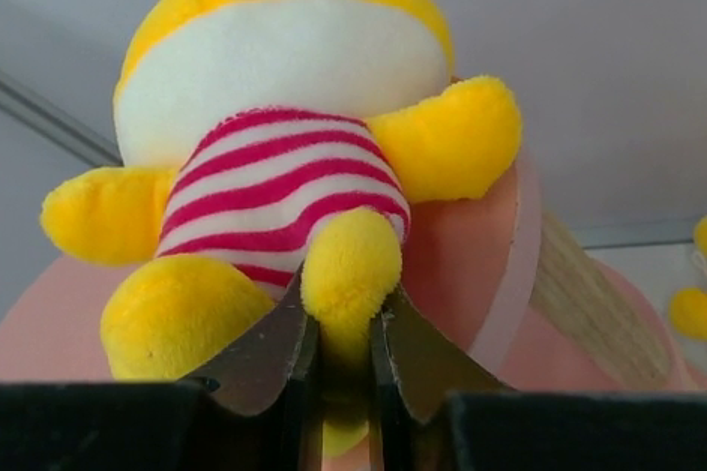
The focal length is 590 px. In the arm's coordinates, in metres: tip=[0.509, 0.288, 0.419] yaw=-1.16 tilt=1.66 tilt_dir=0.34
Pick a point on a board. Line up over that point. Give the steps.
Board: pixel (476, 254)
Spot straight below the gripper: (349, 270)
Error right in the picture ≈ 0.020 m
Error up in the picture ≈ 0.019 m
Picture right, in the arm's axes = (cos(yaw), sin(yaw)) = (cos(-1.16), sin(-1.16)) = (0.399, -0.917)
Picture up, in the arm's axes = (-sin(yaw), cos(yaw)) = (0.917, 0.399)
Move = error right × picture right + error up × picture up = 0.020 × (0.399, -0.917) + 0.019 × (0.917, 0.399) = (0.025, -0.011) m
Target = tip + move = (0.509, 0.288) + (0.025, -0.011) = (0.534, 0.277) m
Distance to move = √(0.025² + (-0.011)²) = 0.027 m
Lined up to begin with (within 0.02 m)? 0.027 ≥ 0.02, so no
